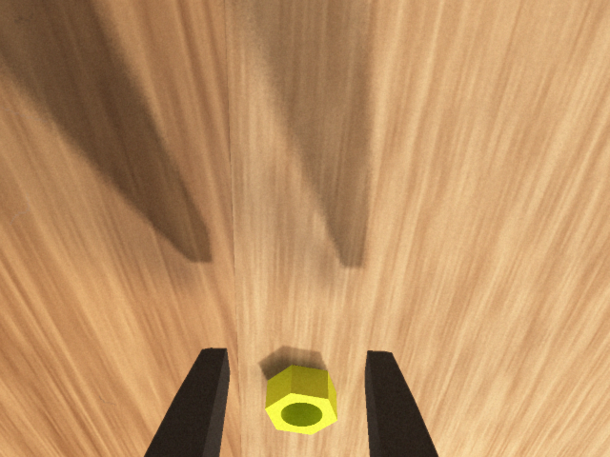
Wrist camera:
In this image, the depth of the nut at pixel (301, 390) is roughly 0.146 meters.
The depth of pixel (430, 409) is 0.166 meters.
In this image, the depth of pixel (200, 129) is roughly 0.108 meters.
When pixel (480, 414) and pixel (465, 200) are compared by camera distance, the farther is pixel (480, 414).
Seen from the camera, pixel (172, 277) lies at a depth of 0.133 meters.
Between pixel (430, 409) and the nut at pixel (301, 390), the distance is 0.048 meters.
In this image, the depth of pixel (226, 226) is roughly 0.123 meters.
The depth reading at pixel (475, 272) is 0.130 meters.
